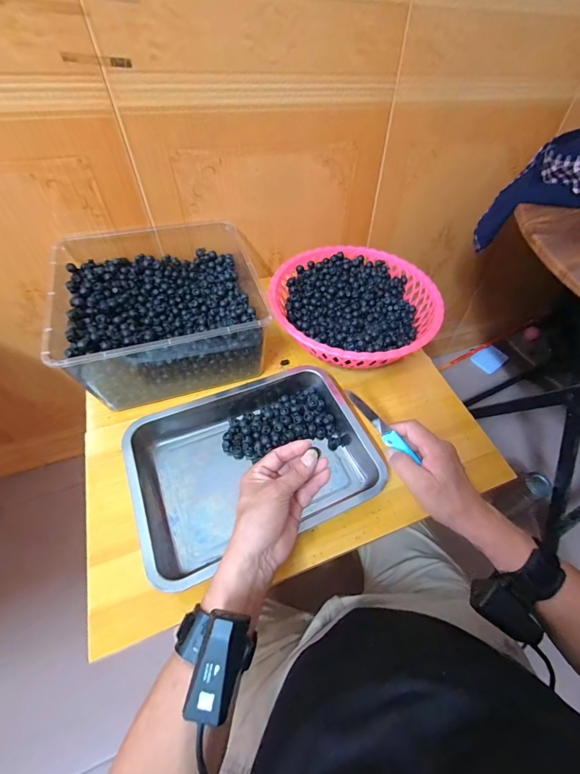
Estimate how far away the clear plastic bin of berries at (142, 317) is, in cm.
60.2
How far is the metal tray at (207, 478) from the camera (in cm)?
51.0
